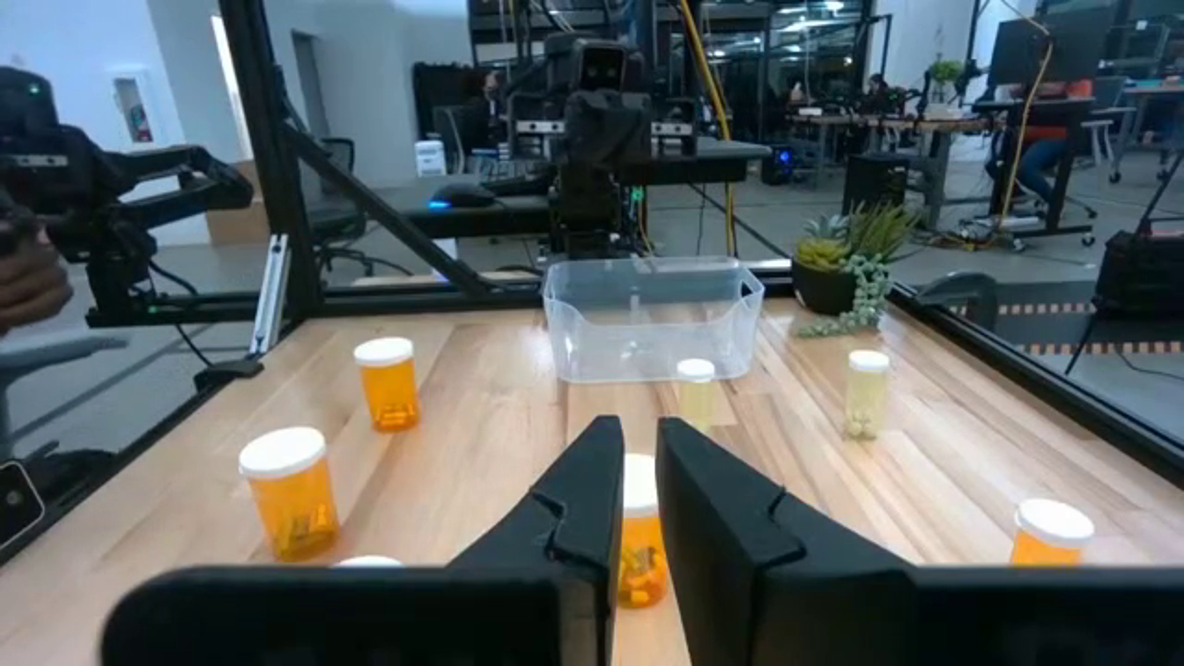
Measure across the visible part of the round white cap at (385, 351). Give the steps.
Real size ≈ 4.6 cm
Edges: (354, 351), (413, 351)
Size in pixels = 413 − 354 = 59 px
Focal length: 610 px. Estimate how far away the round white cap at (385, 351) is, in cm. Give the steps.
Distance = focal length × real size / size in pixels = 610 × 4.6 / 59 = 47.6 cm
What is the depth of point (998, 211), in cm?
375.3
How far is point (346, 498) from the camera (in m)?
0.399
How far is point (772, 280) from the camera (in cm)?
76.3
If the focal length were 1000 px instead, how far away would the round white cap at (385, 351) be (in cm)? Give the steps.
Distance = focal length × real size / size in pixels = 1000 × 4.6 / 59 = 78.0 cm
